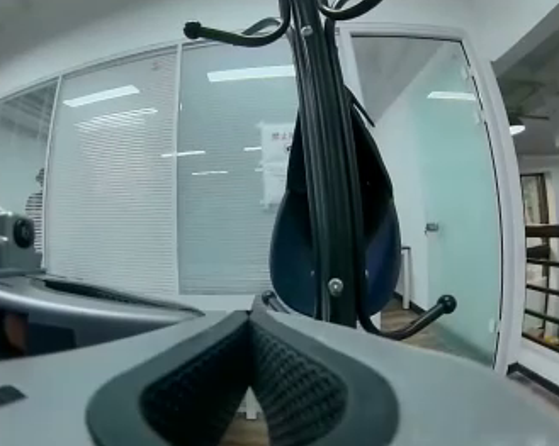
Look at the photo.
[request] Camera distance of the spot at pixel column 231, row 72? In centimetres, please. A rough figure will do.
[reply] 139
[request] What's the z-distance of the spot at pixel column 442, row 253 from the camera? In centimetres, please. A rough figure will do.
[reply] 209
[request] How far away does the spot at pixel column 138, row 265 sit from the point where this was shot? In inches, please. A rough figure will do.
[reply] 56
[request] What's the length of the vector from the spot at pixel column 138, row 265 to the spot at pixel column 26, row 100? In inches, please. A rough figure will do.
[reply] 78
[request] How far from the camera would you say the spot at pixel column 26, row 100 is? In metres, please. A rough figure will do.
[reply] 1.51
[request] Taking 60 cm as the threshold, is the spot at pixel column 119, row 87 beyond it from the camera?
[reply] Yep.
